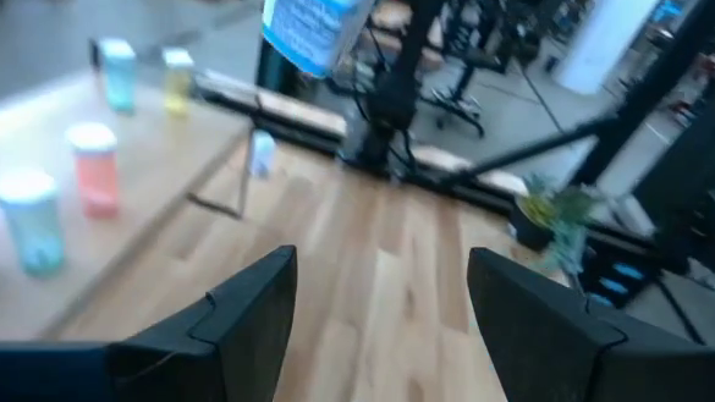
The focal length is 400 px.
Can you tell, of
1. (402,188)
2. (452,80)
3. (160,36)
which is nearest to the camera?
(402,188)

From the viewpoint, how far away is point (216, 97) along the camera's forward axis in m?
0.768

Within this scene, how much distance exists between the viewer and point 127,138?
1.219 ft

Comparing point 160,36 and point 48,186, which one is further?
point 160,36

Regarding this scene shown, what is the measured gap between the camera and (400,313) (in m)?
0.493

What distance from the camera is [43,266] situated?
24.1 cm

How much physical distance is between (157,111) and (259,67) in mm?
1995

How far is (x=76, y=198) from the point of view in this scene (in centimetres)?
29.7

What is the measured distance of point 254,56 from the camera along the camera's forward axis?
3289 mm

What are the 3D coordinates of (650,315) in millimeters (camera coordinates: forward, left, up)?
(2092, -1554, -609)

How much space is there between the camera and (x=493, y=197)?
2.497ft

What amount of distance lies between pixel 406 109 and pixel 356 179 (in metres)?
0.148

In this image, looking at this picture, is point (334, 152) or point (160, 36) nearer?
point (334, 152)

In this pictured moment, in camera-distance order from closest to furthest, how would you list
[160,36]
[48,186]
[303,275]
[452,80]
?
[48,186] < [303,275] < [160,36] < [452,80]

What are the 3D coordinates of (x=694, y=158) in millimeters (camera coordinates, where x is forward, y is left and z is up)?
(2617, -2243, 285)

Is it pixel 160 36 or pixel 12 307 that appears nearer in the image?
pixel 12 307

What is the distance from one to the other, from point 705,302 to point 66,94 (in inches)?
121.97

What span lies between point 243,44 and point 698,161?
3531 mm

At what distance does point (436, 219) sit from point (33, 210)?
0.560 m

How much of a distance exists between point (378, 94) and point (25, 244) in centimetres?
54.4

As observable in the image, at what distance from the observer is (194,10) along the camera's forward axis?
375.2cm

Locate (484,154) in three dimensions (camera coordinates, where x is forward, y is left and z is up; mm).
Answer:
(2876, -922, 338)

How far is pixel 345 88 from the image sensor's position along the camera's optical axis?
2.695 meters
